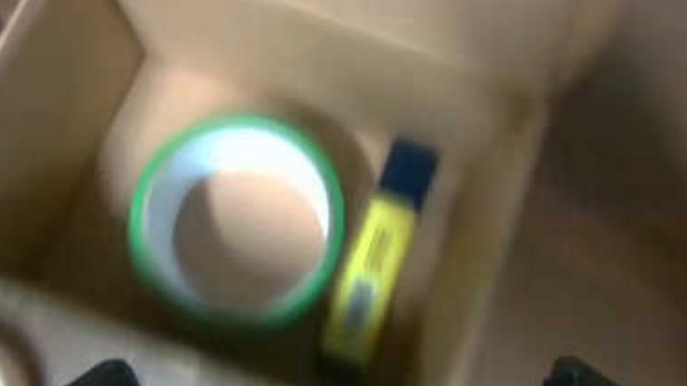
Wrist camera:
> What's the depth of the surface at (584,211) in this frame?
around 12.0 in
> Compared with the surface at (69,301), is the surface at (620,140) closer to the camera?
no
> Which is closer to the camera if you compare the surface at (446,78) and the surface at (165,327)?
the surface at (446,78)
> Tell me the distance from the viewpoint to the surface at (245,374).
around 10.9 in
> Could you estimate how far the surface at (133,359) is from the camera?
around 10.9 in
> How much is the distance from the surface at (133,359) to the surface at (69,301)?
around 1.6 in
